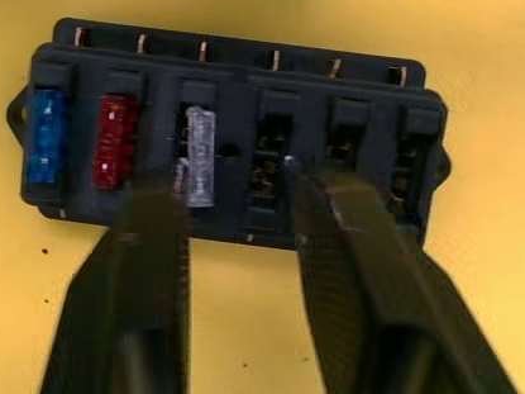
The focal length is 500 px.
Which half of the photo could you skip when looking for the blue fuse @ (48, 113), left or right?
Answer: right
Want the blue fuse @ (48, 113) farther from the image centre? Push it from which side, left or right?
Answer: right
